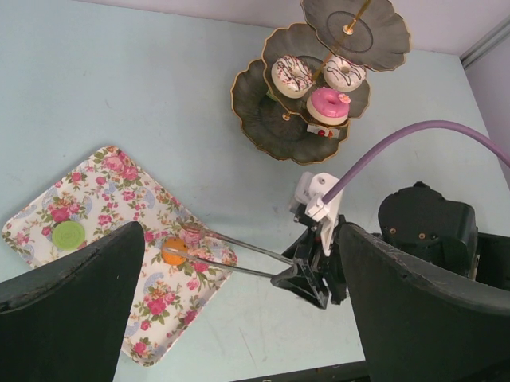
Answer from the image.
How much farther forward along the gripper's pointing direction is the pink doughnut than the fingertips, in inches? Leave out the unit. 14.5
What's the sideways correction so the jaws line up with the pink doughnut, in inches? right by 5.3
